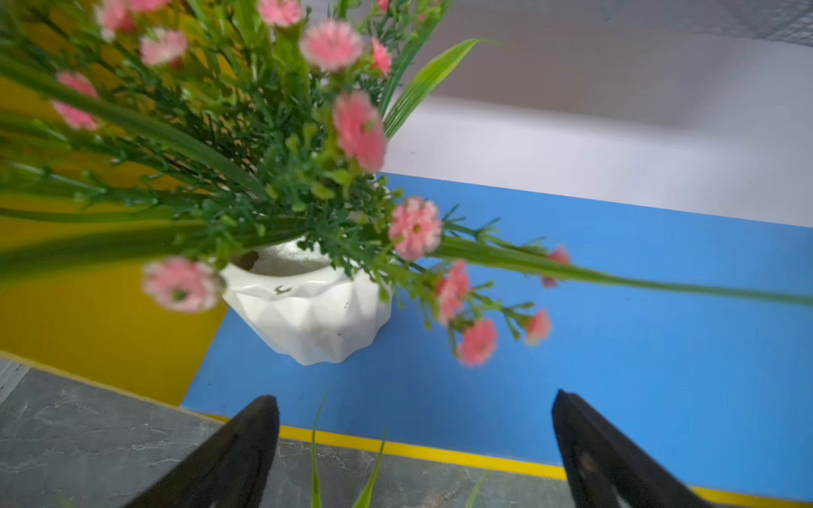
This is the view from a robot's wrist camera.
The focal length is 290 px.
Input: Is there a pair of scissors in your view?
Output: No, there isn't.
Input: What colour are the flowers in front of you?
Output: The flowers are pink.
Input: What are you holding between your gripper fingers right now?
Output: Nothing.
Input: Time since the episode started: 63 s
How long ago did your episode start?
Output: The episode started 63 seconds ago.
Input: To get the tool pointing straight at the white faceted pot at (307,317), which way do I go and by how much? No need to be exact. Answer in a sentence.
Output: The move is 0.05 metres left and 0.01 metres up.
